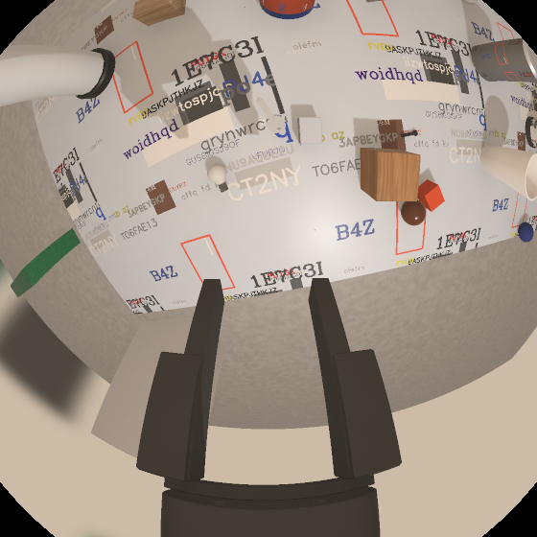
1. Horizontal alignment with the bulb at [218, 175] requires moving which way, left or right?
To grasp the bulb at [218, 175], the jaws have to slide left.
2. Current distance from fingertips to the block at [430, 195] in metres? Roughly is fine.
The block at [430, 195] sits 0.27 m from the gripper's fingertips.
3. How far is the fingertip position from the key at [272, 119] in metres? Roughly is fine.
The gap between the jaw tips and the key at [272, 119] is about 0.21 m.
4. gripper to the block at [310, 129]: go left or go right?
Relative to my fingers, the block at [310, 129] is on my right.
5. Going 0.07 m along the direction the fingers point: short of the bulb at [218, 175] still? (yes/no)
yes
